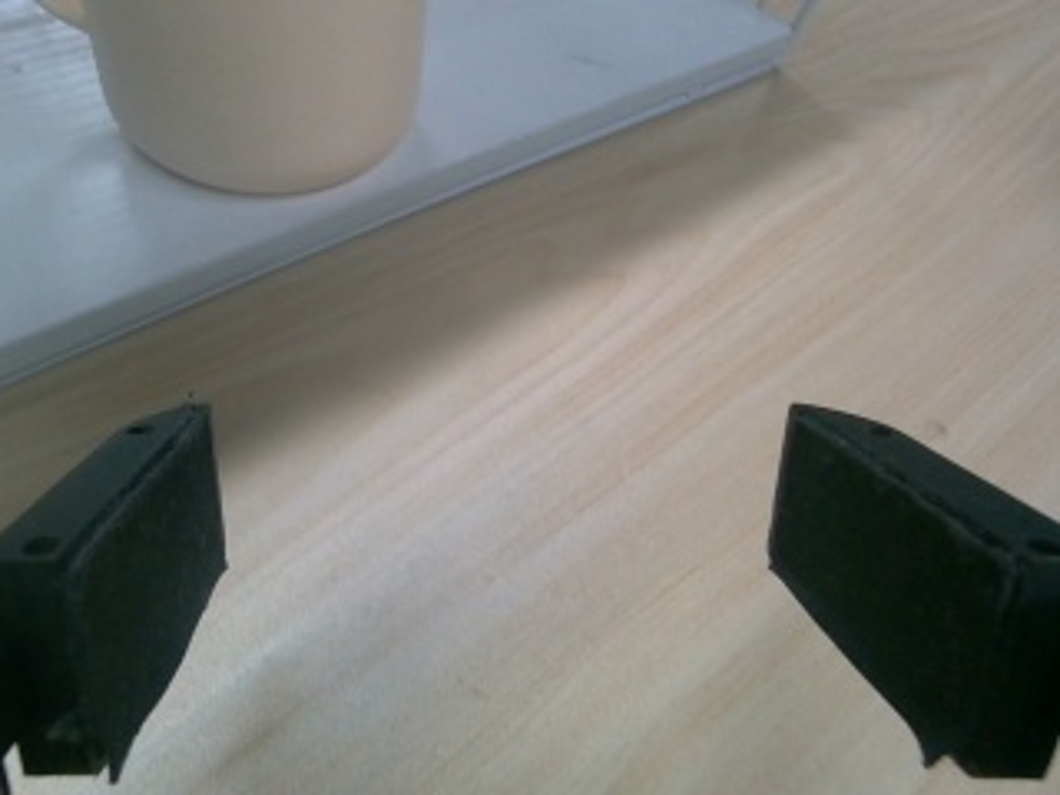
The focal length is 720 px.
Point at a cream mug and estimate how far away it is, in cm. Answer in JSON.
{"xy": [260, 91], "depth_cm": 16.2}
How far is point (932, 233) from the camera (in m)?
0.244
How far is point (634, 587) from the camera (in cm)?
15.7
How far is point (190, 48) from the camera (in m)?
0.154
